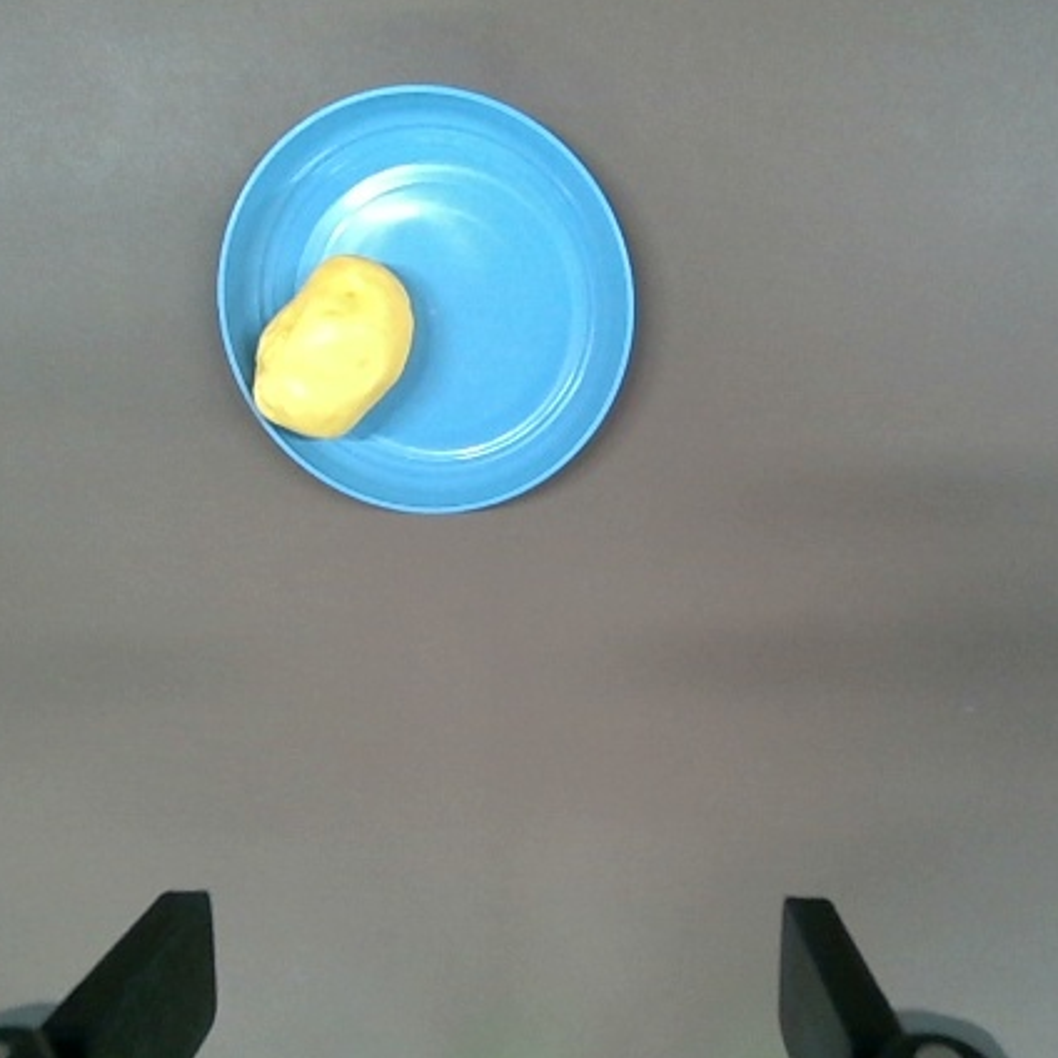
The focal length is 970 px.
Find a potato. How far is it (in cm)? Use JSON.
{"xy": [333, 350], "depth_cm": 44.4}
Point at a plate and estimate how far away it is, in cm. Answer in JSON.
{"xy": [440, 183], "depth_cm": 46.5}
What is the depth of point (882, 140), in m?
0.46
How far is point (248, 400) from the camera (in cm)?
49.7
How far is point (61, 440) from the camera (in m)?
0.50
